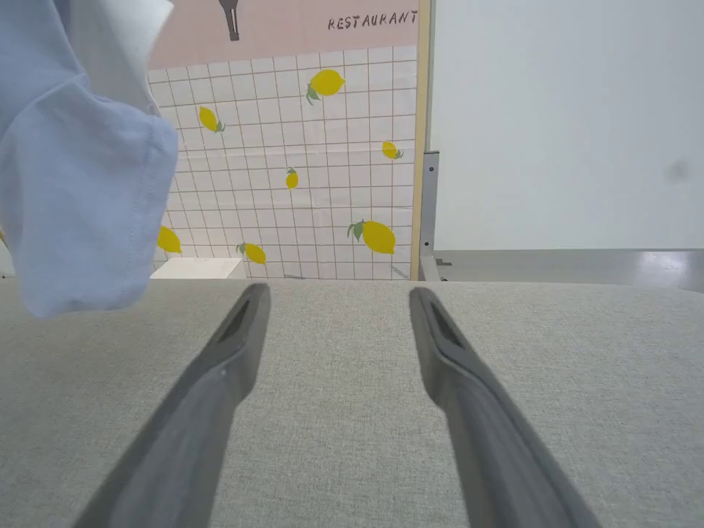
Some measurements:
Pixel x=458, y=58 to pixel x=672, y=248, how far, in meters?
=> 0.823
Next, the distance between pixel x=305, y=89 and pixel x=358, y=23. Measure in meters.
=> 0.165
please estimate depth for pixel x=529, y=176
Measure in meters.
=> 1.012
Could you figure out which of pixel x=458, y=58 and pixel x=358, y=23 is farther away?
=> pixel x=458, y=58
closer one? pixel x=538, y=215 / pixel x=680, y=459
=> pixel x=680, y=459
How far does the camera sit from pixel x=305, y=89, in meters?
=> 0.776
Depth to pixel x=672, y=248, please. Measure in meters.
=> 1.074
